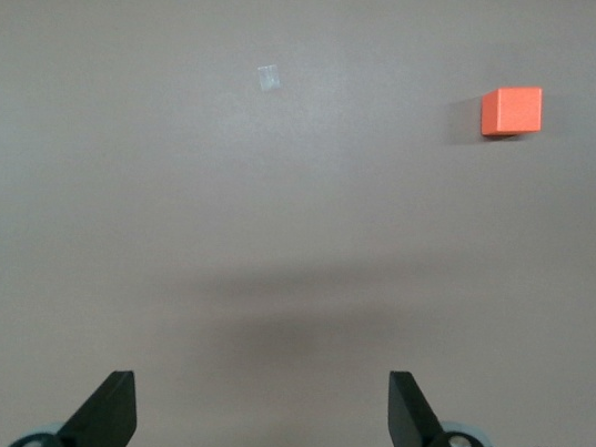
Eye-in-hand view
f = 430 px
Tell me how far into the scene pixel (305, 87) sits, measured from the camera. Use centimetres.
53.1 cm
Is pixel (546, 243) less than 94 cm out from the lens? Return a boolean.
true
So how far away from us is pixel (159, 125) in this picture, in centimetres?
54.0 cm
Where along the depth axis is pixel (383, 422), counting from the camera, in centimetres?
57.6 cm
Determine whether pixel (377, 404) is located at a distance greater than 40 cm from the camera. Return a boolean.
true
